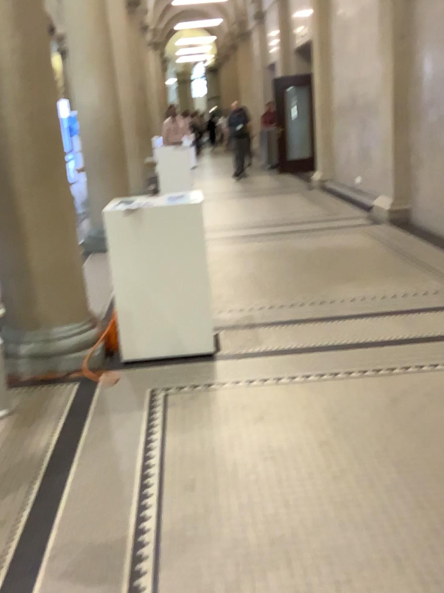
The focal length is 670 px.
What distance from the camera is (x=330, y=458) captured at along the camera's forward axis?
2.94 m

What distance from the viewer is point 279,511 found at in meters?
2.57

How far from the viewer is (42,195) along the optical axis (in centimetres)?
400

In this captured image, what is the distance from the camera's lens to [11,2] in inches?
146

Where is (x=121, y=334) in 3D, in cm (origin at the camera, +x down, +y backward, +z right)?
(24, -420, -63)

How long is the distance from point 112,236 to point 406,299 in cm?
223

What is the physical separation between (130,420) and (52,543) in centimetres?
103

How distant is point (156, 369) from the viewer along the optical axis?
414 cm

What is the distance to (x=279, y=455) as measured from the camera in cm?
299

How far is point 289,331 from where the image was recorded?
15.1 feet

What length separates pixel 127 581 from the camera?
7.31ft

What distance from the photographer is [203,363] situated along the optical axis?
4.19 m

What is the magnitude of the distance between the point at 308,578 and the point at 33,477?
53.5 inches

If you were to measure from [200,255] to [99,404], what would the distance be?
1.09 metres

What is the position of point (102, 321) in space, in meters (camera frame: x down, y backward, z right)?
(0.17, -4.50, -0.81)

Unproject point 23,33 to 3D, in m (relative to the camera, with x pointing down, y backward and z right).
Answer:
(-1.50, -3.78, -1.13)

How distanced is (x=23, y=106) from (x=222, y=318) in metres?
1.99
